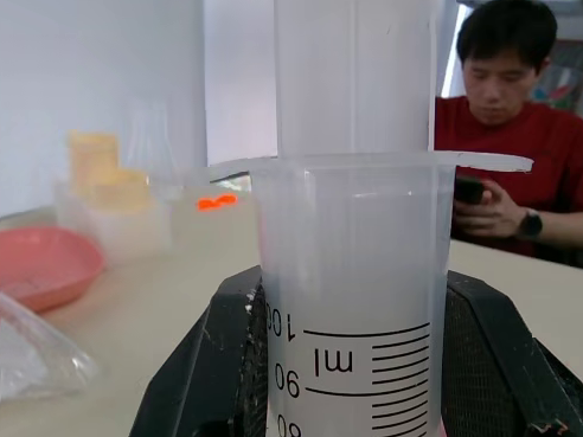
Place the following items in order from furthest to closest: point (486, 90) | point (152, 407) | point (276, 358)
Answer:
point (486, 90), point (276, 358), point (152, 407)

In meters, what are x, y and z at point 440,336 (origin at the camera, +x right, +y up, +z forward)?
(0.027, -0.022, 0.083)

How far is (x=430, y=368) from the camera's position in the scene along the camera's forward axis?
0.081 m

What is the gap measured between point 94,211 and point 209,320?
1.403ft

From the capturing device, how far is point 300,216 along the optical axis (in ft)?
0.256

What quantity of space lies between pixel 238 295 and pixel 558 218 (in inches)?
37.88

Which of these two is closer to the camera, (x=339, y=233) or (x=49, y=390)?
(x=339, y=233)

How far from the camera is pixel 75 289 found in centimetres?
40.3

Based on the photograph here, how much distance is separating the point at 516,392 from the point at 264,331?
43 mm

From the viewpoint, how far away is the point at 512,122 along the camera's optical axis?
956 mm

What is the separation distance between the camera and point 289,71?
0.084 metres

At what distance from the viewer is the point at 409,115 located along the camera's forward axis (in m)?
0.082

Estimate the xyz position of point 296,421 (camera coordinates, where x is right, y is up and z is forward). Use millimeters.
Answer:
(1, -37, 83)

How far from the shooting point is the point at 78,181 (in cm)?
49.3

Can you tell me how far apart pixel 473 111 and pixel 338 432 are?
99.9cm

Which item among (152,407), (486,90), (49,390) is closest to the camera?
(152,407)

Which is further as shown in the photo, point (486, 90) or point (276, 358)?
point (486, 90)

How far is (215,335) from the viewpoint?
0.237 ft

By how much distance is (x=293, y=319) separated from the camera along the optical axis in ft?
0.263

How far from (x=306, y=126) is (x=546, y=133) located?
1.009m

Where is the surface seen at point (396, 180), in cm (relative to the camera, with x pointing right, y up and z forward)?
(1.7, 0.6, 7.6)

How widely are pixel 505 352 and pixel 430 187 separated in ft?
0.094
